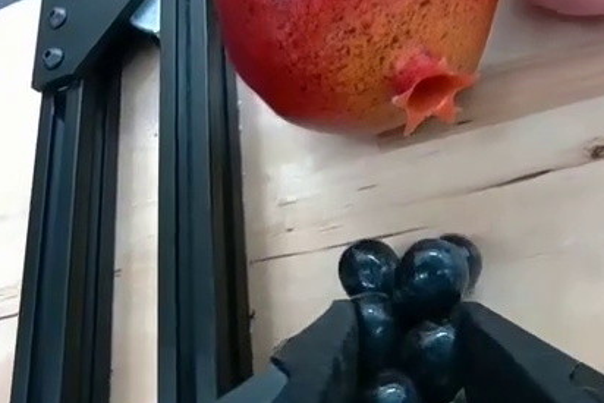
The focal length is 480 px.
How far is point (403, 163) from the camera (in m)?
0.153
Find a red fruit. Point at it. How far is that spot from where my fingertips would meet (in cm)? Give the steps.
Where the fingertips would meet: at (416, 325), depth: about 11.0 cm
Red fruit: at (355, 47), depth: about 10.8 cm
Forward = object depth - fingertip depth = 10.8 - 11.0 = -0.2 cm
Right of the fingertips: about -1.4 cm
Down from the fingertips: about -6.4 cm
Total distance = sqrt(forward^2 + right^2 + down^2) = sqrt((-0.2)^2 + (-1.4)^2 + (-6.4)^2) = 6.6 cm
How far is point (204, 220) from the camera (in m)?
0.149
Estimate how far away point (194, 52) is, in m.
0.168
